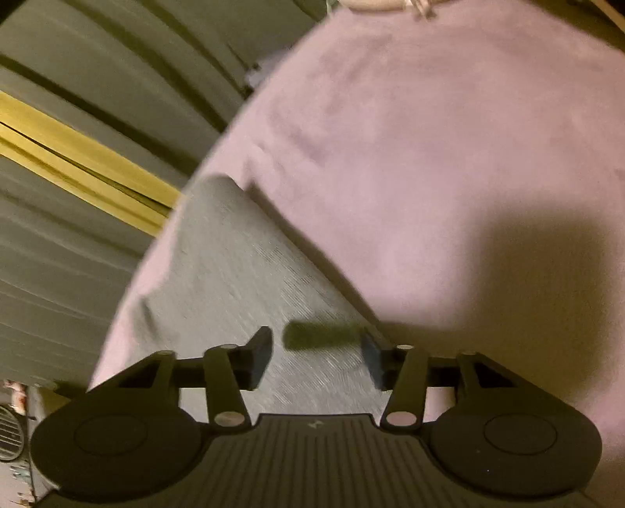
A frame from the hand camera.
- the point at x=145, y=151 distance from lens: 89.2 cm.
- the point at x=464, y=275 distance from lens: 15.9 cm.
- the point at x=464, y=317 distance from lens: 15.2 cm.
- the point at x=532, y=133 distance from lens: 14.7 cm.
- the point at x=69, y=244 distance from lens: 90.9 cm.
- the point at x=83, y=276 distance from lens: 101.5 cm.
